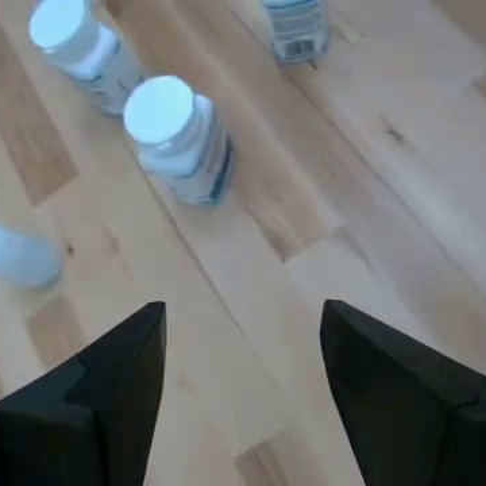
- In a mirrored, selfie-style preview of this shot, which way from the small bottle located at [311, 29] is the white bottle located at [176, 128]: right or left?
= right
- In a y-up frame laid over the photo, is the y component of the offset vector from the white bottle located at [176, 128] toward the small bottle located at [311, 29] negative or positive?
= positive
- If the white bottle located at [176, 128] shifted slightly right in the frame, would the horizontal distance between the white bottle located at [176, 128] and the small bottle located at [311, 29] shrink?
= yes
